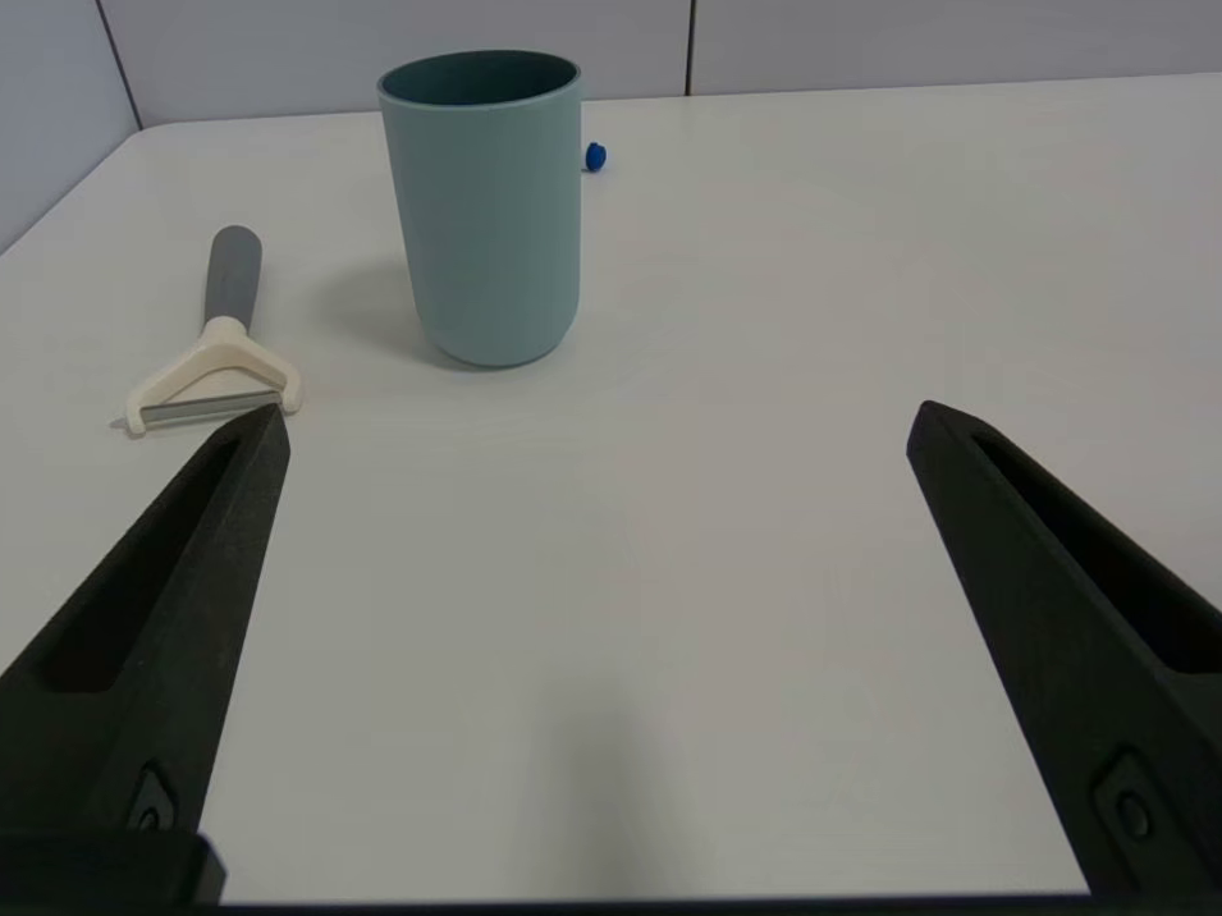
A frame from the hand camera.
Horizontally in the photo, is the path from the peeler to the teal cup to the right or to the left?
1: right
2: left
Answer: 1
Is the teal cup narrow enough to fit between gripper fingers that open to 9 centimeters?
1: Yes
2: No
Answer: 1
